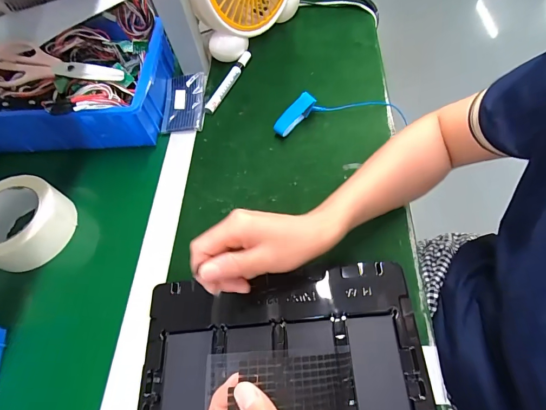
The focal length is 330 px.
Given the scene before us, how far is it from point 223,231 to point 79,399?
42.5cm

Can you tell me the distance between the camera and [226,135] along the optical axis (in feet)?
1.66

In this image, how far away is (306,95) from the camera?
0.48 metres

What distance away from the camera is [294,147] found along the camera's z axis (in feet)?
1.58

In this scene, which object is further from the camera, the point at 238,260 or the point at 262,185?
the point at 262,185

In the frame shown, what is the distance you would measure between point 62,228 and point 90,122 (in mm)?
145

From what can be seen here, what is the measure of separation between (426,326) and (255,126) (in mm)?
352

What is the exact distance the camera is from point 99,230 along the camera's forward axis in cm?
53.1

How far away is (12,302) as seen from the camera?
1.599 feet

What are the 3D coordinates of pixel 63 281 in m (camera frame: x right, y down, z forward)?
(-0.308, 0.112, 0.521)

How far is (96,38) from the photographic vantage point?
49.3 centimetres

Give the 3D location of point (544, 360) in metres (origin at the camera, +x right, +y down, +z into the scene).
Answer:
(0.211, 0.120, 0.253)

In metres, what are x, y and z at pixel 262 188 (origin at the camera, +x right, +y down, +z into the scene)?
(-0.013, -0.023, 0.455)

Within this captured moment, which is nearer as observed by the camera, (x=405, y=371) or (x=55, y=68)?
(x=405, y=371)

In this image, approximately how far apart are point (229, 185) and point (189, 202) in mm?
58

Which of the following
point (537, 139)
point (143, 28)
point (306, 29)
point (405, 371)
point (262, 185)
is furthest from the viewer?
point (306, 29)

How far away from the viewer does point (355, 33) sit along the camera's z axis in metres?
0.60

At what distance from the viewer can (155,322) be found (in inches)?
14.40

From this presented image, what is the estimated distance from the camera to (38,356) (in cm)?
50.6

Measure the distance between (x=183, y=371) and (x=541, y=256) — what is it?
34.6 cm

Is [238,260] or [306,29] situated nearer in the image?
[238,260]

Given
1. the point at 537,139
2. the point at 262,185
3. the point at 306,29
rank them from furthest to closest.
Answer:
the point at 306,29, the point at 262,185, the point at 537,139

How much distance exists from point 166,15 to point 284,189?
1.039 ft
